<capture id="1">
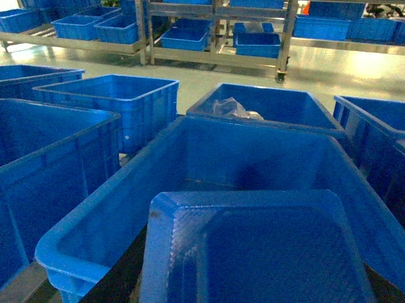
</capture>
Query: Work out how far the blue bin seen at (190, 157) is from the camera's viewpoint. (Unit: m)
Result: About 0.593 m.
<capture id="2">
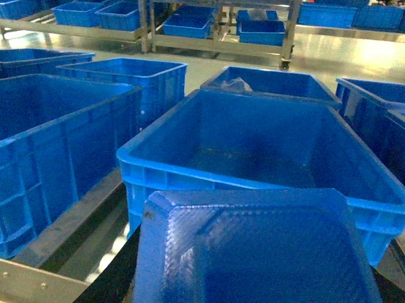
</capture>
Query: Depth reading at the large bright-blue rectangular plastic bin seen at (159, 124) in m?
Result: About 0.417 m.
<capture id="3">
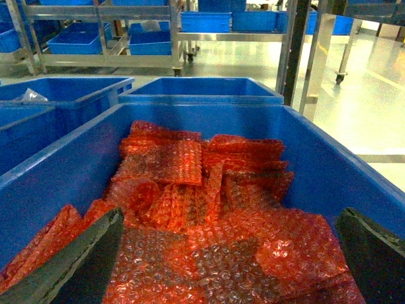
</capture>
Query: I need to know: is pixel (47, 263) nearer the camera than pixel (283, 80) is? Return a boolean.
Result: True
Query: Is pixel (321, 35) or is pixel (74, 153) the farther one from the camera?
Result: Pixel (321, 35).
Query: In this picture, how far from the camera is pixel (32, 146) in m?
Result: About 0.459 m.
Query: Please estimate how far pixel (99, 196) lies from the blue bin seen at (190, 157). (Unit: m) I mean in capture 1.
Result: About 0.337 m.
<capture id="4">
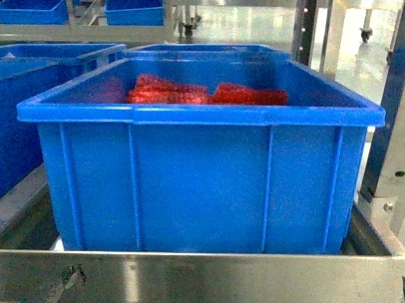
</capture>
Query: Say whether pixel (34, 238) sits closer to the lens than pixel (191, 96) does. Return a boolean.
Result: True
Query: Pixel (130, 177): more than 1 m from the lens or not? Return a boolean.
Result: False
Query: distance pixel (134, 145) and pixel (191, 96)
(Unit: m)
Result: About 0.382 m.
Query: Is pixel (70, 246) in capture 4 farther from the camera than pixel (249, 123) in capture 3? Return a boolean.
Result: False
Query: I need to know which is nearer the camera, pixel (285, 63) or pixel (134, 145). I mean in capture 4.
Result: Pixel (134, 145).
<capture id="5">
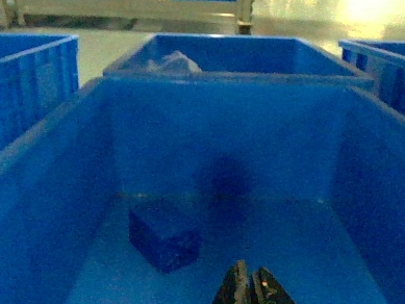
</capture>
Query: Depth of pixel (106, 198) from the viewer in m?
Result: About 0.510 m.
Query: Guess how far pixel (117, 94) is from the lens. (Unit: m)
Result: About 0.519 m.
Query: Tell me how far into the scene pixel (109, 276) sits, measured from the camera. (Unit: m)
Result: About 0.405 m.
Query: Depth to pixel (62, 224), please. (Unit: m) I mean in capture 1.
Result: About 0.225 m.
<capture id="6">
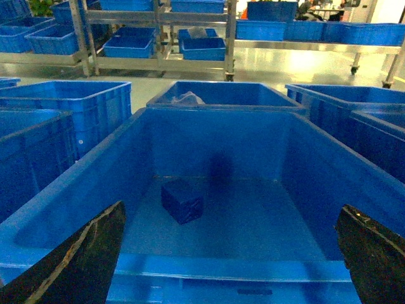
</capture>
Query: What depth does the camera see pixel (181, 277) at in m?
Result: About 0.140 m.
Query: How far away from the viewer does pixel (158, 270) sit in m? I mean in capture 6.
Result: About 0.142 m.
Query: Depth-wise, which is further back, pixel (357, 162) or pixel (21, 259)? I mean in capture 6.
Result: Pixel (357, 162).
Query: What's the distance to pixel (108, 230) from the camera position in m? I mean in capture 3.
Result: About 0.083 m.
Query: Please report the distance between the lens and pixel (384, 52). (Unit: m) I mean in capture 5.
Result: About 0.736 m.
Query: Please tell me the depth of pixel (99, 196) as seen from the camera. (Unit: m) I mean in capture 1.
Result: About 0.266 m.
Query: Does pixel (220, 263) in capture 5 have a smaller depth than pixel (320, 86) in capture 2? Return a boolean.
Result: True
